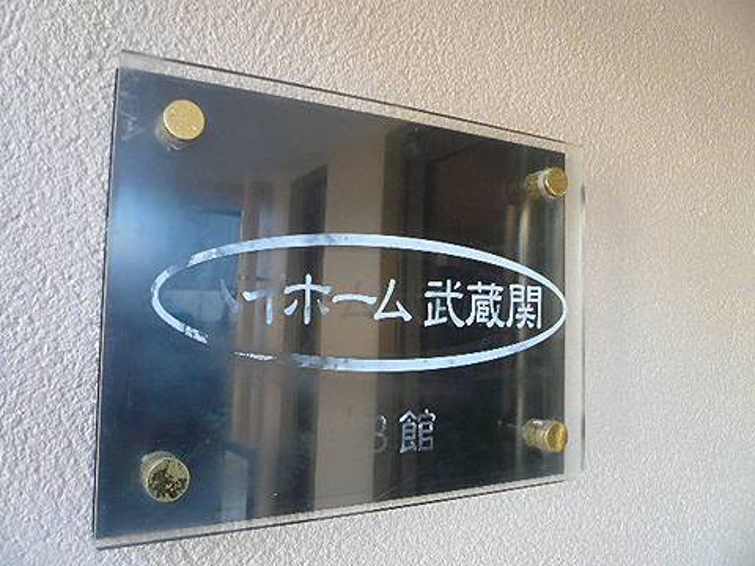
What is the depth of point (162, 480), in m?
0.360
